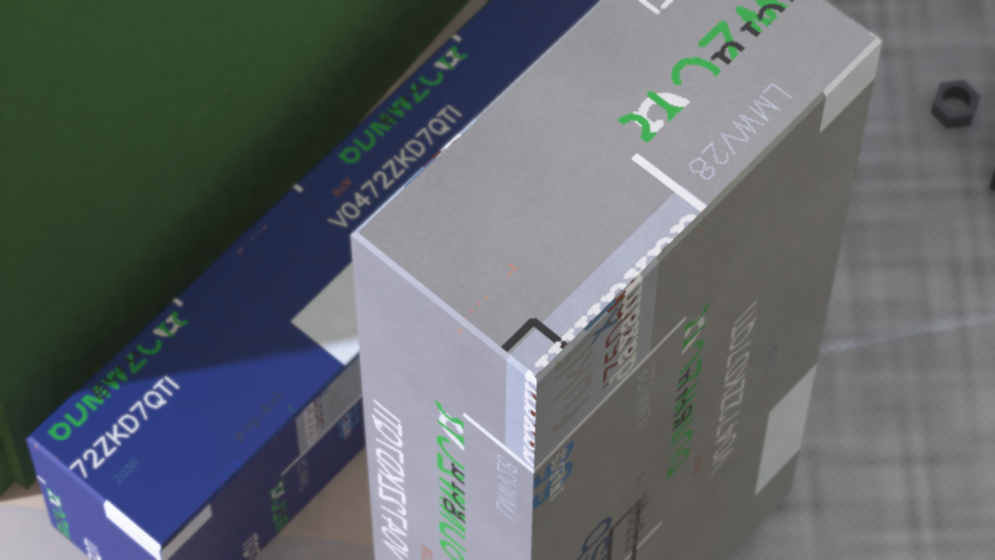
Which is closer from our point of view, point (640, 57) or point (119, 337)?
point (640, 57)

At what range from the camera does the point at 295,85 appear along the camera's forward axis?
67.6cm

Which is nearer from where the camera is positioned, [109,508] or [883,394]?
[109,508]

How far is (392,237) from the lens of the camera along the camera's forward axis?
1.645 feet

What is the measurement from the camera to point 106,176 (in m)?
0.62

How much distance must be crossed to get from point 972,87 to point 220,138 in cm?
18.2

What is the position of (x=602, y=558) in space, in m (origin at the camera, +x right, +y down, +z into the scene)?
(0.020, 0.052, 0.587)

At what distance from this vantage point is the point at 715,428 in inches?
23.31

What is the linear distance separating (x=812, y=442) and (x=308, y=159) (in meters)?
0.13

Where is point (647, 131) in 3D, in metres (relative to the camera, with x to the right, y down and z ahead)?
(0.024, -0.024, 0.511)

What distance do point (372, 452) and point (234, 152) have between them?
0.12 metres

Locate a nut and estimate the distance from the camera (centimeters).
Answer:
(959, 93), 72.4 centimeters

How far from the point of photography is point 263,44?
65.0cm

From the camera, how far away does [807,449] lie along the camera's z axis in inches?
26.88

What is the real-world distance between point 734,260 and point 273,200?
19.2 centimetres

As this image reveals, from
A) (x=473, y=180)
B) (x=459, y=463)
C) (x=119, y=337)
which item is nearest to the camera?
(x=473, y=180)

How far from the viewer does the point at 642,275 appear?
49.9 cm

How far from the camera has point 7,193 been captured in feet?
1.93
